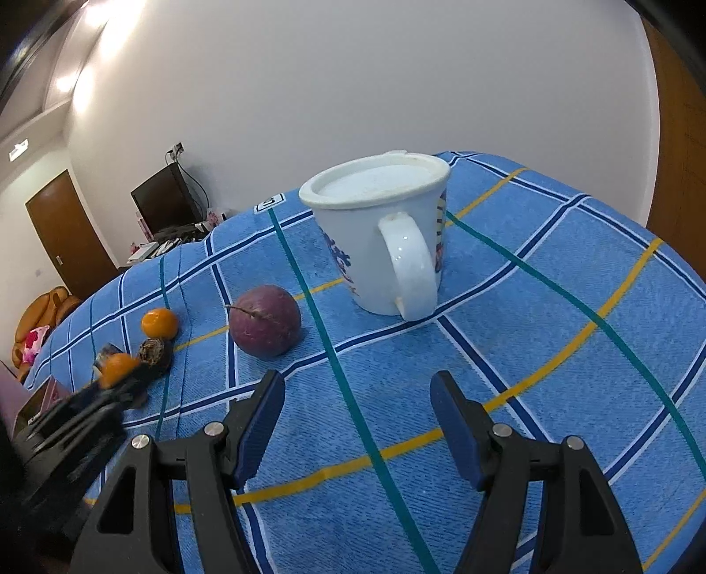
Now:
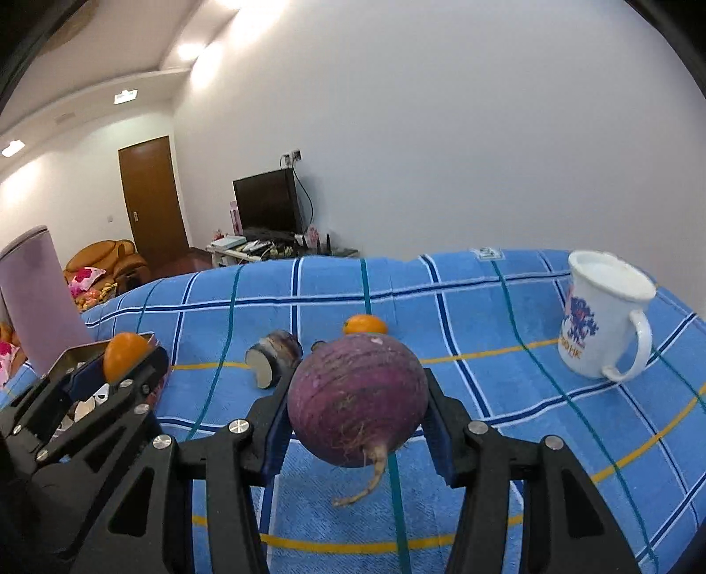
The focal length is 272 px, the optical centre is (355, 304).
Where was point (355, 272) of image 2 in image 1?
[156, 269]
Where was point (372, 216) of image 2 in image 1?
[260, 182]
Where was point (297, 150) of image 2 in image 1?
[178, 143]
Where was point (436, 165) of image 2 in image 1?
[305, 115]
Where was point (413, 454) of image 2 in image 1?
[172, 429]
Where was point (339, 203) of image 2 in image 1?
[228, 180]
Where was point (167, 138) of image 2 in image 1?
[66, 172]
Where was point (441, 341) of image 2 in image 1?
[223, 312]
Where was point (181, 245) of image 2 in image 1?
[108, 270]
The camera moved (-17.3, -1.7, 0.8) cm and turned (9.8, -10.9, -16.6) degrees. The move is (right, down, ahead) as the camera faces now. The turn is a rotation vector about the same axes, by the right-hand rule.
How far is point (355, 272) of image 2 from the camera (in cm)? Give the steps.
In image 1: (156, 269)
Lens distortion: too large to triangulate
Estimated depth ≈ 30.2 cm
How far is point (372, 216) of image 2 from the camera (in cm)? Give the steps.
In image 1: (260, 182)
Lens distortion: too large to triangulate
Estimated depth ≈ 143.6 cm
